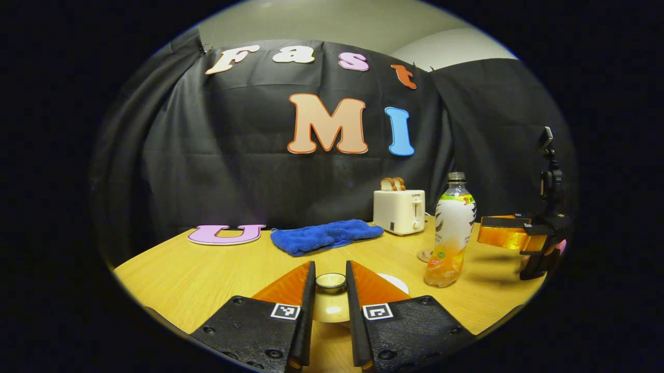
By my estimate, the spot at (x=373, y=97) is 75 centimetres from the camera.
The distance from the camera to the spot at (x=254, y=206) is 61 centimetres.
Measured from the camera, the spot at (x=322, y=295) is 10 centimetres away.
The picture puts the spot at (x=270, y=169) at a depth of 62 centimetres.
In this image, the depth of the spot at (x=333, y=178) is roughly 70 centimetres.
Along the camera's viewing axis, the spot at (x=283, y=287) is 9 centimetres out.
